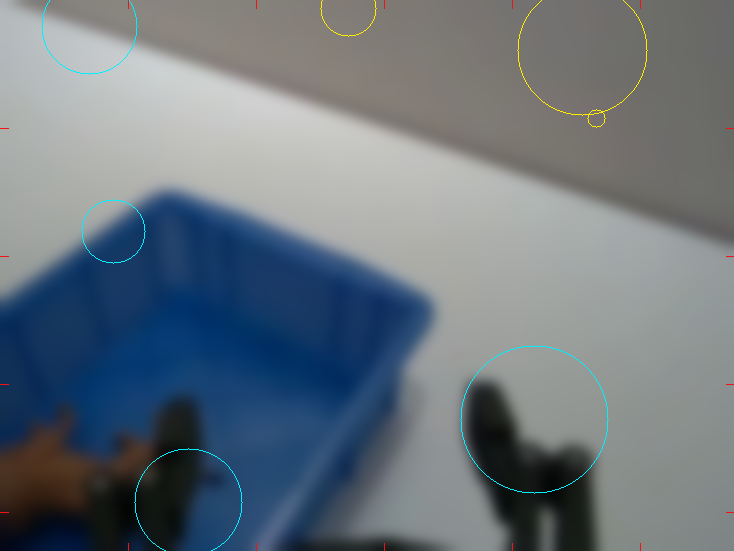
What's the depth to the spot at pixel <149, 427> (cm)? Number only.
32.9
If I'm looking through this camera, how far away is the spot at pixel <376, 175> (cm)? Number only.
53.1
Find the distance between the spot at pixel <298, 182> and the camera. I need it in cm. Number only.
51.4
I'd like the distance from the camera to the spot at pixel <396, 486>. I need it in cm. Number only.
32.4
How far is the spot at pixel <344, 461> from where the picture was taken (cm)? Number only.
30.6
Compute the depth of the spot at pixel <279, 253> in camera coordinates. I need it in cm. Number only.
34.5
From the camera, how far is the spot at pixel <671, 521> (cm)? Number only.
32.9
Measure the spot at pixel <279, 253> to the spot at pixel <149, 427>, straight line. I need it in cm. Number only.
11.4
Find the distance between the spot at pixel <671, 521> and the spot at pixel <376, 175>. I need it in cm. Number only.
31.9
